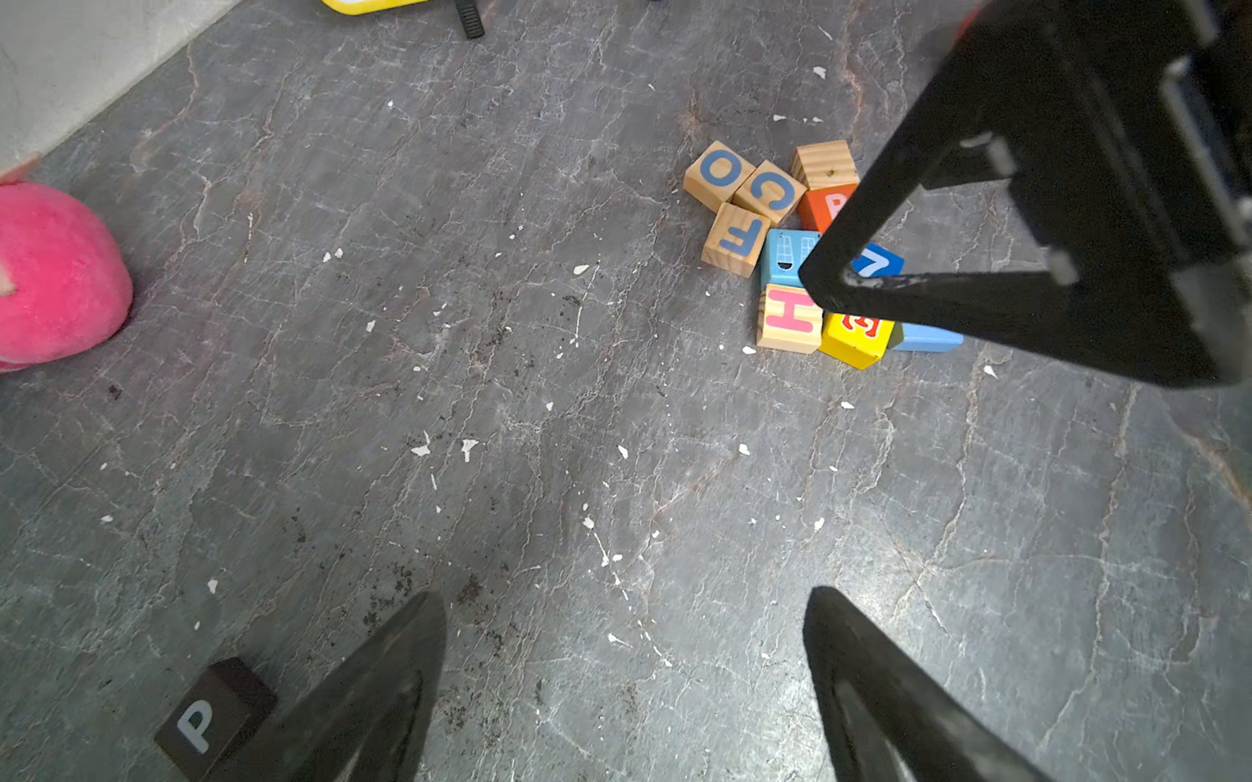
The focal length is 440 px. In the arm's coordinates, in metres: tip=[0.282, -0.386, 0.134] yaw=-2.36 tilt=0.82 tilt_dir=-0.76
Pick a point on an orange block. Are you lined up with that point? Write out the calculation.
Orange block: at (819, 207)
Spot straight below the gripper: (634, 578)
Offset right in the image ≈ 0.106 m
Offset up in the image ≈ 0.181 m
Image right, in the arm's axes = (cos(yaw), sin(yaw)) = (cos(-2.36), sin(-2.36)) = (-0.710, -0.704)
Image up, in the arm's axes = (-sin(yaw), cos(yaw)) = (0.704, -0.710)
Move = offset right * image right + offset up * image up = 0.106 * (-0.710, -0.704) + 0.181 * (0.704, -0.710) = (0.052, -0.203) m
Target = tip + move = (0.282, -0.386) + (0.052, -0.203) = (0.334, -0.589) m
Length of the move = sqrt(0.052^2 + (-0.203)^2) = 0.210 m
Lined up (within 0.02 m)? 0.210 >= 0.02, so no
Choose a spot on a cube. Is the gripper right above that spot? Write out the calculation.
Cube: at (767, 193)
Spot straight below the gripper: (634, 578)
Offset right in the image ≈ 0.078 m
Offset up in the image ≈ 0.191 m
Image right, in the arm's axes = (cos(yaw), sin(yaw)) = (cos(-2.36), sin(-2.36)) = (-0.710, -0.704)
Image up, in the arm's axes = (-sin(yaw), cos(yaw)) = (0.704, -0.710)
Move = offset right * image right + offset up * image up = 0.078 * (-0.710, -0.704) + 0.191 * (0.704, -0.710) = (0.079, -0.191) m
Target = tip + move = (0.282, -0.386) + (0.079, -0.191) = (0.361, -0.577) m
Length of the move = sqrt(0.079^2 + (-0.191)^2) = 0.207 m
Lined up (within 0.02 m)? 0.207 >= 0.02, so no
